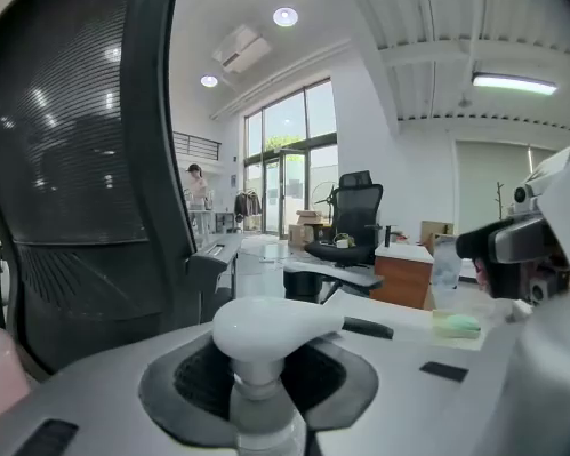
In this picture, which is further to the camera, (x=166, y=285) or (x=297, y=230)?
(x=297, y=230)

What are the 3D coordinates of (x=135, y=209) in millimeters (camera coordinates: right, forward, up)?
(-125, 112, 17)

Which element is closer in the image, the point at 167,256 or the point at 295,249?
the point at 167,256

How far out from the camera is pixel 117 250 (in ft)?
0.397

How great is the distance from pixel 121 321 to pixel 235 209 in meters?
5.408

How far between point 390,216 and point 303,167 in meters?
2.458

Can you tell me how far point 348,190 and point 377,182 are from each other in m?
2.103

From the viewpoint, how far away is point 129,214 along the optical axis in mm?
112

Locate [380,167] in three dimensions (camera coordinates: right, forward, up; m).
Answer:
(1.944, 3.260, 1.205)

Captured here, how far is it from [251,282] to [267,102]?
18.618ft

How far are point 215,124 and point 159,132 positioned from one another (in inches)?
284.49

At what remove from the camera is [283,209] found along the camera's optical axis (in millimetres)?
4611

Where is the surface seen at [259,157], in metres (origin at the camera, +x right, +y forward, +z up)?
(-0.765, 5.333, 2.305)

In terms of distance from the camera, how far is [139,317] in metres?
0.138

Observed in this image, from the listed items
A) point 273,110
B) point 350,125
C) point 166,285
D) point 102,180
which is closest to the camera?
point 102,180

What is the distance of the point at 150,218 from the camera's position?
11.9 cm

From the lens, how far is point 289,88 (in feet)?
14.112

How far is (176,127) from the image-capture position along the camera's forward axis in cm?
454.4

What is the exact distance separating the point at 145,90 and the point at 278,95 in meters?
6.025

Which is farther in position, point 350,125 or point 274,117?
point 274,117

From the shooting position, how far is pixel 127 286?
13.3cm

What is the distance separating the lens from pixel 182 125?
4684mm

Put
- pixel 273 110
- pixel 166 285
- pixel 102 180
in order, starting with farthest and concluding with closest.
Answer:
pixel 273 110 > pixel 166 285 > pixel 102 180
